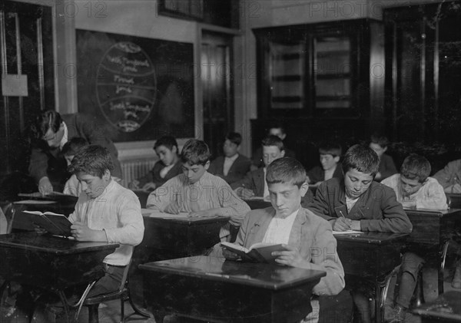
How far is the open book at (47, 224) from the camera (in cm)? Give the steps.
Endpoints: (22, 212), (71, 222)
Actual span: about 24.1 cm
Span in pixels = sqrt((71 - 22)^2 + (222 - 212)^2) = 50 px
Focal length: about 640 px
Distance = focal length * actual span / span in pixels = 640 * 24.1 / 50 = 308.5 cm
